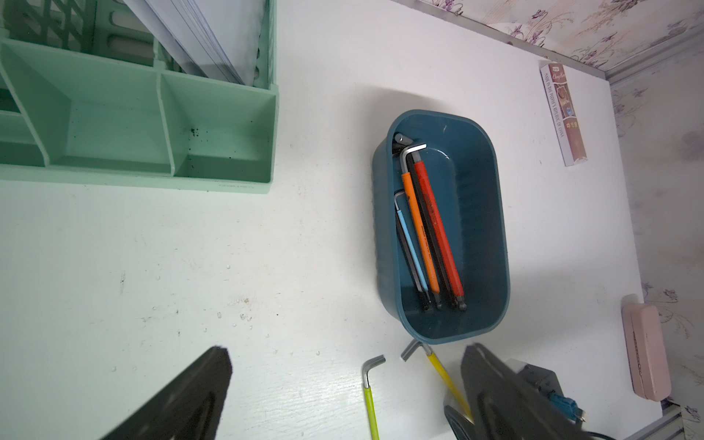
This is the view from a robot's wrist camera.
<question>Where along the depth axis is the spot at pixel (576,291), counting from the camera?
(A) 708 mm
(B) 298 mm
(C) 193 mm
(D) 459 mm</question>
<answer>(D) 459 mm</answer>
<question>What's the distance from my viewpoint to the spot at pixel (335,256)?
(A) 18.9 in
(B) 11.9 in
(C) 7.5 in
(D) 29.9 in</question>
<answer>(B) 11.9 in</answer>
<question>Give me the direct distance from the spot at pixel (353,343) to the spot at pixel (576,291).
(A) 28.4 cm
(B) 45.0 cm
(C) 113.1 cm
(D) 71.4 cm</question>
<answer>(B) 45.0 cm</answer>
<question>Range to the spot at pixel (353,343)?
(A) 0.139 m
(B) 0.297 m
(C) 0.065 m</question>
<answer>(B) 0.297 m</answer>
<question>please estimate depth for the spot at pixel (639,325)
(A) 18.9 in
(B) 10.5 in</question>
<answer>(A) 18.9 in</answer>
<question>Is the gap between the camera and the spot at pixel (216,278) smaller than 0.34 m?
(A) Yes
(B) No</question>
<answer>(A) Yes</answer>
